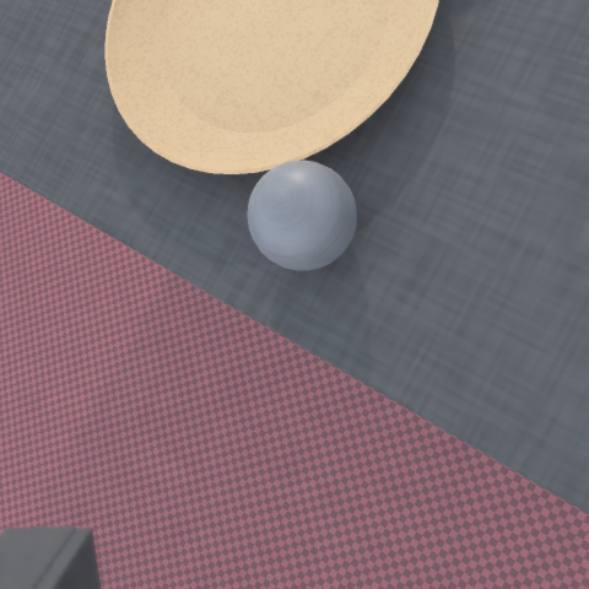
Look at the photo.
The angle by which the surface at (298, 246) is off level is 53°.
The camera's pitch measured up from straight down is 26°.
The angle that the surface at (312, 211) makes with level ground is 35°.
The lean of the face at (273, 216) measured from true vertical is 69°.
